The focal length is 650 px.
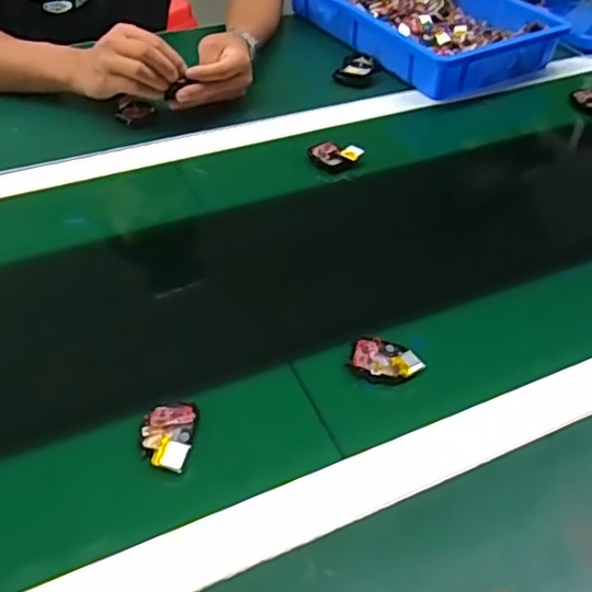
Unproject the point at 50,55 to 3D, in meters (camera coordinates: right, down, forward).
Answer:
(-0.286, -0.281, 0.749)

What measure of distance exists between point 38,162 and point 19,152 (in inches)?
1.11

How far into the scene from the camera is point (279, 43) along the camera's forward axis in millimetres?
981

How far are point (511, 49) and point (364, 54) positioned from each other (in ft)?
0.64

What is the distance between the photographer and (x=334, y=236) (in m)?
1.42

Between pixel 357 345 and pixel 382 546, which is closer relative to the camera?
pixel 382 546

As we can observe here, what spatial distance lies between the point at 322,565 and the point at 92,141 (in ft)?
1.80

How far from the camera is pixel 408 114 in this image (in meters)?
0.83

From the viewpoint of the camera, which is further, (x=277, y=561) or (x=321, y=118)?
(x=321, y=118)

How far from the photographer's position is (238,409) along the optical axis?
0.51 m

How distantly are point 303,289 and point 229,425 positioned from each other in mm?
912

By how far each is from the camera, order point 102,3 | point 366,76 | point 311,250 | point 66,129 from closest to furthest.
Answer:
point 66,129 < point 366,76 < point 102,3 < point 311,250

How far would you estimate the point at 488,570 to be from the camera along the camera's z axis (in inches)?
16.44

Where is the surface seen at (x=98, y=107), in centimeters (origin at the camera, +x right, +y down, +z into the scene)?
(-23.7, -22.6, 77.1)

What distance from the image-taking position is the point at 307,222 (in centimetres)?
137.6

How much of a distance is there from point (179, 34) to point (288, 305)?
0.58 meters

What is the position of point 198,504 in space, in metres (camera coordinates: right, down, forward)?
(-0.069, 0.148, 0.470)

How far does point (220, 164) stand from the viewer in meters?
0.81

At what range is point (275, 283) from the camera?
135.9 centimetres

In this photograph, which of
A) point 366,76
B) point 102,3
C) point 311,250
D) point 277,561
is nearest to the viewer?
point 277,561

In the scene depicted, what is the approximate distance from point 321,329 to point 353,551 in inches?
41.24

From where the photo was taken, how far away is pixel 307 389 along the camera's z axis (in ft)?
1.67

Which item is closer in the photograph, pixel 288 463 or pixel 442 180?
pixel 288 463
